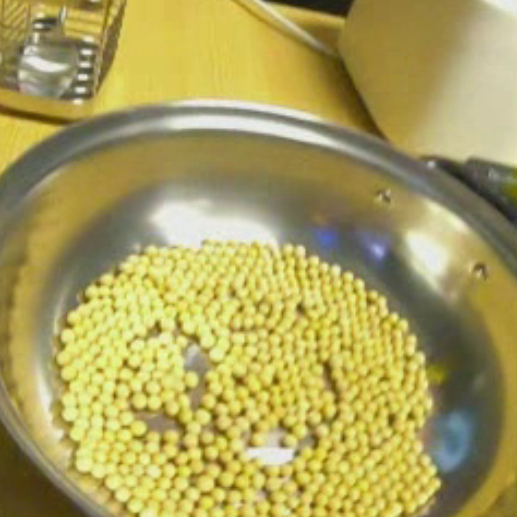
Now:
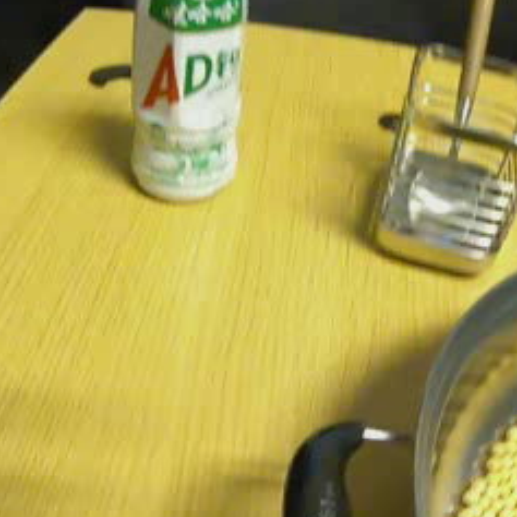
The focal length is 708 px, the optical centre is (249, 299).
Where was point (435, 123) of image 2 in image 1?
out of view
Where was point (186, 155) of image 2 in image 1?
out of view
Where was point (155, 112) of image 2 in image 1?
out of view
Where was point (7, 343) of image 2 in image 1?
out of view
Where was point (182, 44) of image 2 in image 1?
out of view
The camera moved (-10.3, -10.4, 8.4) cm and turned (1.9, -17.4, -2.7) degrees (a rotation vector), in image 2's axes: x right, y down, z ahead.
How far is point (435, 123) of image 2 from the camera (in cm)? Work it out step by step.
In image 1: out of view, so can't triangulate
Estimated depth ≈ 32.4 cm
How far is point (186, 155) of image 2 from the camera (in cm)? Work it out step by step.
In image 1: out of view, so can't triangulate
Estimated depth ≈ 37.4 cm
